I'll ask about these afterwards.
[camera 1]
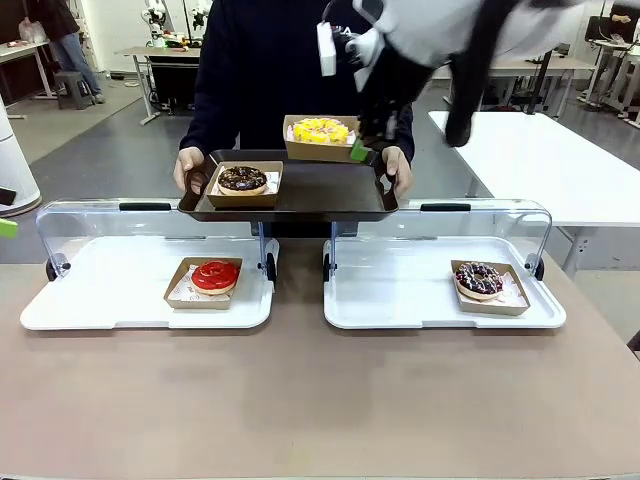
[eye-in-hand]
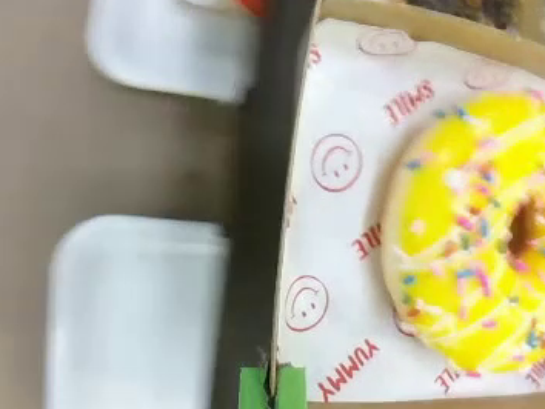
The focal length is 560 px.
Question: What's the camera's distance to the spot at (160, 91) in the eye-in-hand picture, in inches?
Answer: 18 inches.

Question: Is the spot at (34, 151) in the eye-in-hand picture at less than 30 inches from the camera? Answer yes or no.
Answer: Yes.

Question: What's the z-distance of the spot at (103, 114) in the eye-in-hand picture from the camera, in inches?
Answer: 18 inches.

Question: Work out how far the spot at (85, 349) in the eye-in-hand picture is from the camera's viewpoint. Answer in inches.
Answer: 17 inches.

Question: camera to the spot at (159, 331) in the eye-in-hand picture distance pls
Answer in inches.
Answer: 18 inches.

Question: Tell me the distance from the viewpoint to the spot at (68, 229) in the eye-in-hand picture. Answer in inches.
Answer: 17 inches.

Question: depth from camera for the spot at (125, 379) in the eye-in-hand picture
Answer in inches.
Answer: 18 inches.

